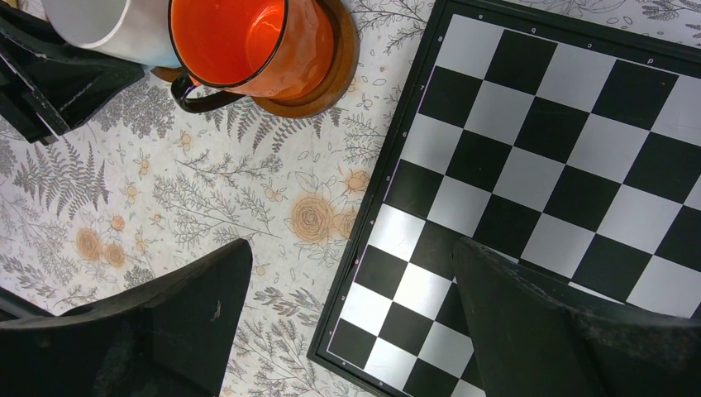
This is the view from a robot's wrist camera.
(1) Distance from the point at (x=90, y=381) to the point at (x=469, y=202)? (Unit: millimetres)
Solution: Close to 239 millimetres.
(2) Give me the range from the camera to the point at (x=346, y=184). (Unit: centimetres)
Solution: I'd say 30.9 centimetres.
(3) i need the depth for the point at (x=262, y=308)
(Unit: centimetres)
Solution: It's 35.2 centimetres away.
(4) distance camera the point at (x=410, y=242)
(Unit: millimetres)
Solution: That's 277 millimetres.
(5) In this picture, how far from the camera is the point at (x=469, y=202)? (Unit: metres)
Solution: Somewhere near 0.260 metres.
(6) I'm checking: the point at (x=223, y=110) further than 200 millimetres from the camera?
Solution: Yes.
